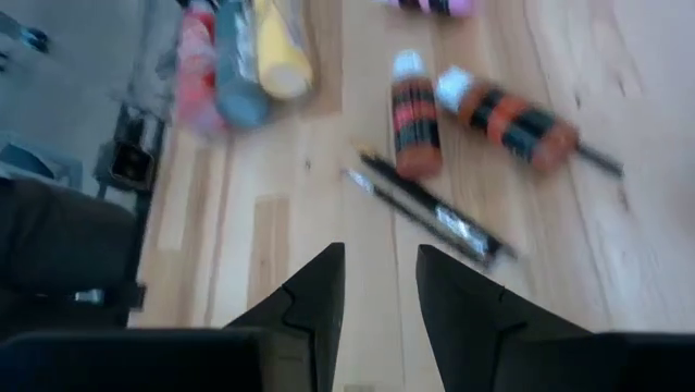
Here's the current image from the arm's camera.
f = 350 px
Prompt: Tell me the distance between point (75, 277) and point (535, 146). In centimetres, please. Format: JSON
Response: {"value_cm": 42.4}

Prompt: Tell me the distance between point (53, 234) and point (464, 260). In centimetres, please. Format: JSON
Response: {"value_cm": 37.5}

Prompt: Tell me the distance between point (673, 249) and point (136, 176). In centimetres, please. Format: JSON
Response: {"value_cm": 45.0}

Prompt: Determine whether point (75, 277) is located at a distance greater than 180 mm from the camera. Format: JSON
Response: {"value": true}

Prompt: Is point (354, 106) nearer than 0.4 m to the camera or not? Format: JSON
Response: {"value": true}

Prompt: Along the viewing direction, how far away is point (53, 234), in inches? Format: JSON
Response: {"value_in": 13.3}

